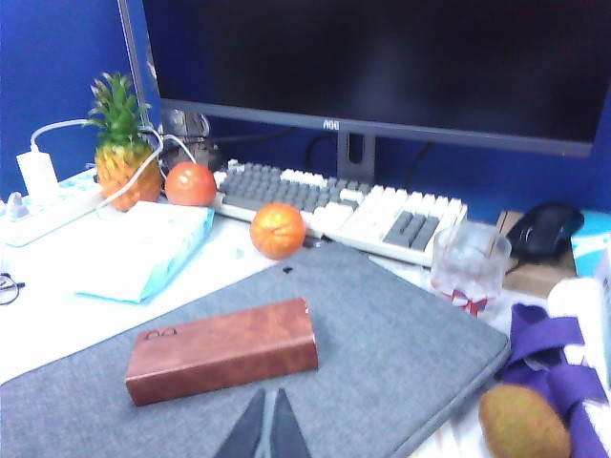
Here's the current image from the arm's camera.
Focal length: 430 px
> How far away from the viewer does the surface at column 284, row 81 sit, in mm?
Roughly 603mm from the viewpoint.
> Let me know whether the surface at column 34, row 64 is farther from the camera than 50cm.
yes
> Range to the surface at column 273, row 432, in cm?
I'd say 8.3cm.
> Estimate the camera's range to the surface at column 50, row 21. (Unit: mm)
Roughly 756mm.
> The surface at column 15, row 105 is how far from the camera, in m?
The camera is 0.738m from the surface at column 15, row 105.
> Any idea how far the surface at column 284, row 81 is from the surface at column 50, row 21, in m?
Straight line: 0.473m.
